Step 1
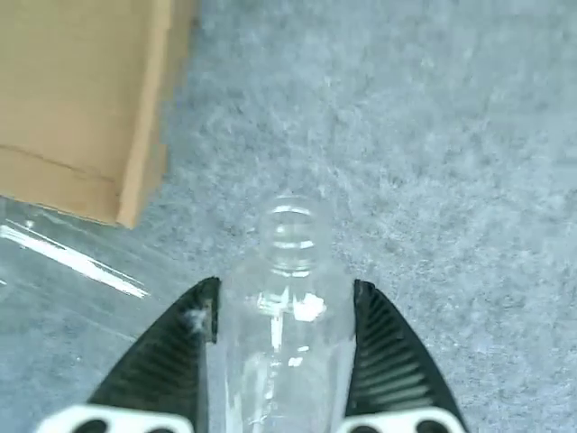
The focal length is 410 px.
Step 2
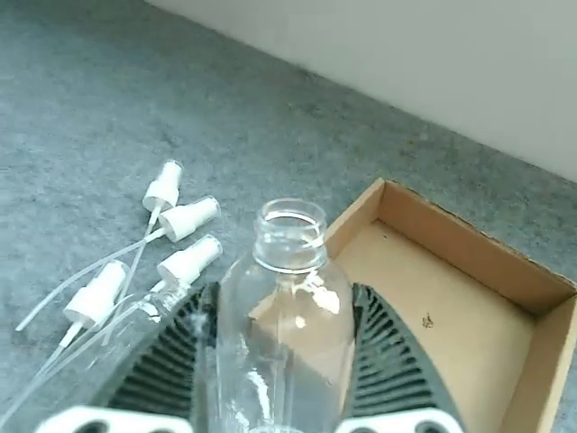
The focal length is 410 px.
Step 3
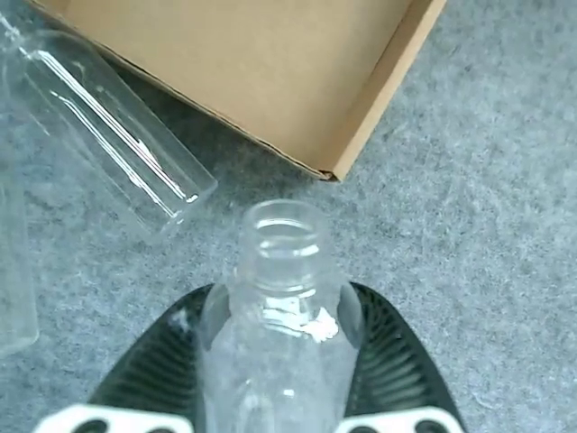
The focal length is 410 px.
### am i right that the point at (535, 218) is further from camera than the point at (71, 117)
Yep.

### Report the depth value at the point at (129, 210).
Roughly 197 millimetres.

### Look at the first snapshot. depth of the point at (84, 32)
Around 167 millimetres.

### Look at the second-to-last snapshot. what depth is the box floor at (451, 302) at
289 millimetres, roughly.

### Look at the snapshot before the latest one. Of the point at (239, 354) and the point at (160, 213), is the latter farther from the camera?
Yep.

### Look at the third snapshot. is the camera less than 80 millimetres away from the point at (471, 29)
Nope.

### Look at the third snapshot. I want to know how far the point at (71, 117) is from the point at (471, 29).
Just about 201 millimetres.

